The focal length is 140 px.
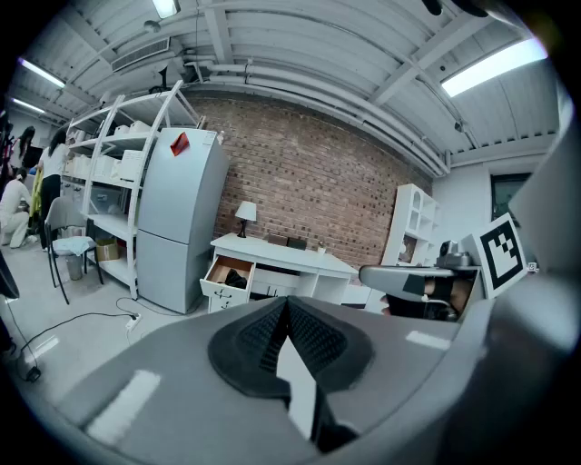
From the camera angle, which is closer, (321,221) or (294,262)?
(294,262)

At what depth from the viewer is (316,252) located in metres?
1.565

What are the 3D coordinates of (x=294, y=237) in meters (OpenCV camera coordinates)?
(0.062, 0.091, 1.579)

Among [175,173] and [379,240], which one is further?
[379,240]

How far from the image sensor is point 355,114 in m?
1.392

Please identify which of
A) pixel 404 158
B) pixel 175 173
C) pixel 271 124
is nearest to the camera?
pixel 175 173

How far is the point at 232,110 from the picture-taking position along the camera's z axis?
4.325 ft

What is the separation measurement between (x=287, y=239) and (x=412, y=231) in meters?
1.721

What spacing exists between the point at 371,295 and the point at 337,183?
1.762 metres

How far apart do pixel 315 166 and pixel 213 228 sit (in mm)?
1360

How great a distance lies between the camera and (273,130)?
4.679 ft

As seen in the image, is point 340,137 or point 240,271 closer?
point 240,271

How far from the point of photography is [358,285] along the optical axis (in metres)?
1.818

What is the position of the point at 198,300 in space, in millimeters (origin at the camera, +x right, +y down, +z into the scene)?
(-929, 724, 1164)

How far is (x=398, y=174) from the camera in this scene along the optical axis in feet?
5.783

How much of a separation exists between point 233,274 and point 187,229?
460mm

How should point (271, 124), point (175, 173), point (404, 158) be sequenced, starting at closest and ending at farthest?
point (175, 173)
point (271, 124)
point (404, 158)

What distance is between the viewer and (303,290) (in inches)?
49.92

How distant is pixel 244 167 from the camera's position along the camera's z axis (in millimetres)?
1421

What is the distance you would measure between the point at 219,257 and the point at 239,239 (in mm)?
272

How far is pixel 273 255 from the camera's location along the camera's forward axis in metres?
1.046

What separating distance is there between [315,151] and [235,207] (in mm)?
1160

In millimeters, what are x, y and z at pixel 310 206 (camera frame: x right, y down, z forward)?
(243, -269, 1575)
